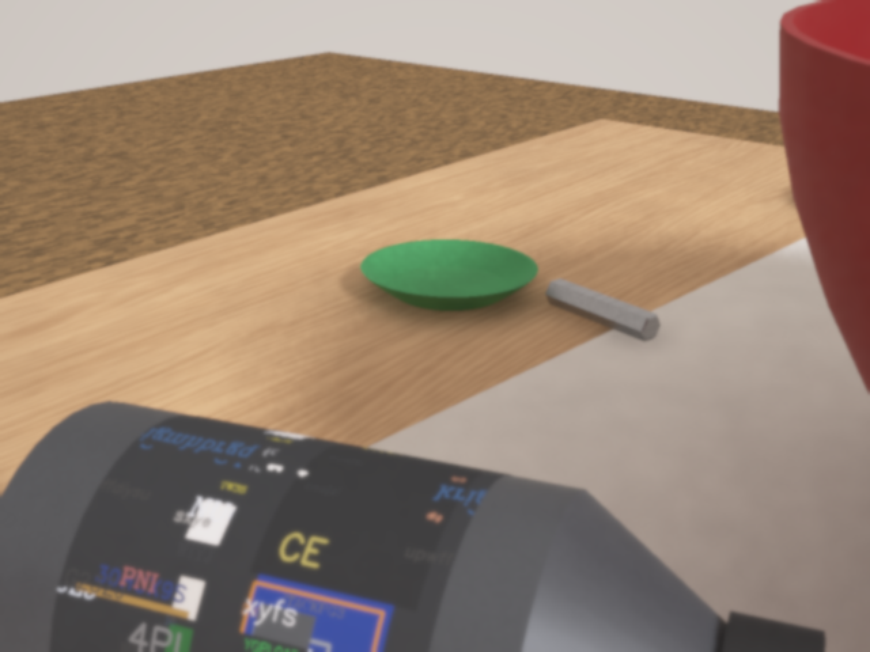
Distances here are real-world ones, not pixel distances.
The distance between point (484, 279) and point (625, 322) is 6.7 cm.
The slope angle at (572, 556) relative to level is 35 deg.
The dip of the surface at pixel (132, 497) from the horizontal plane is 30 deg.
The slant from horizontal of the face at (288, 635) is 53 deg.
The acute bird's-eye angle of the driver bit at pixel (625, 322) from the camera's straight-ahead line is 40 deg.
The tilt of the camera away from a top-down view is 68 deg.
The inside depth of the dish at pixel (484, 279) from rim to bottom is 0.7 cm.
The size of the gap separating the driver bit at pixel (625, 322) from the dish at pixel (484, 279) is 0.6 cm.
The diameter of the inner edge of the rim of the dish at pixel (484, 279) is 6.1 cm.
